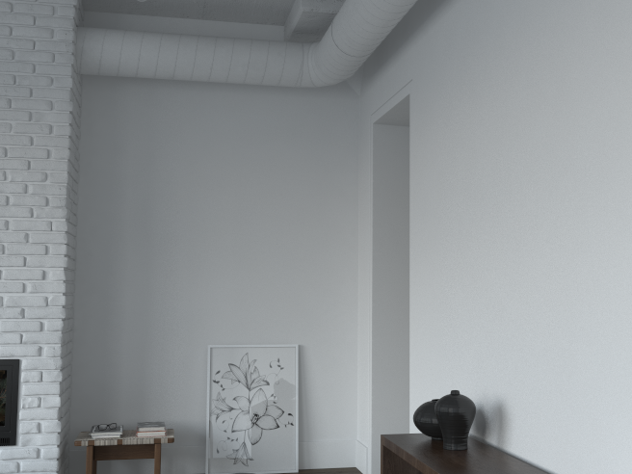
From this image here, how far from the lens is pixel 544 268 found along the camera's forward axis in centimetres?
316

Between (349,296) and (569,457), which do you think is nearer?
(569,457)

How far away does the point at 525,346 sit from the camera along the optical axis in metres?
3.33

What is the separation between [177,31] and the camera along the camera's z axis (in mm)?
6193

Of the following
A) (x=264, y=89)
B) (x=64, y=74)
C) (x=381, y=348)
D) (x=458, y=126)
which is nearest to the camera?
(x=458, y=126)

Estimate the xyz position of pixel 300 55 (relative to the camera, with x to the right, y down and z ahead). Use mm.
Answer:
(-108, -1245, 5841)

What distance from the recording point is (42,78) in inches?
214

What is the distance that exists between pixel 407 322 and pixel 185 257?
1.63 metres

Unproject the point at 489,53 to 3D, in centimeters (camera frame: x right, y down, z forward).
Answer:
(78, -82, 376)

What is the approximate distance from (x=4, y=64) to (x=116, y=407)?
2.37 m

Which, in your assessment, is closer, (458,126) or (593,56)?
(593,56)

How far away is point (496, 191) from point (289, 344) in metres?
2.85

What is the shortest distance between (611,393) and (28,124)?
159 inches

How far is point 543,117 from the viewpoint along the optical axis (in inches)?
126

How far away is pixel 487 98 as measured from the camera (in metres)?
3.79

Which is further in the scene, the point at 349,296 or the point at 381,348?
the point at 349,296

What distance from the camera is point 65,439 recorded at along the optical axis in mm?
5674

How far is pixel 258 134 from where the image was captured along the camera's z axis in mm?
6247

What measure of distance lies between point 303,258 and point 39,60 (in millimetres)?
2229

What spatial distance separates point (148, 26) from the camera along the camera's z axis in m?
6.16

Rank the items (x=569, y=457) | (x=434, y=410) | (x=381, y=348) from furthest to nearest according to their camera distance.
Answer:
1. (x=381, y=348)
2. (x=434, y=410)
3. (x=569, y=457)

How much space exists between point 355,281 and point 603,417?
3649 mm

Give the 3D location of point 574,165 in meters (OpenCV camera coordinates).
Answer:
(0.90, -0.25, 2.94)
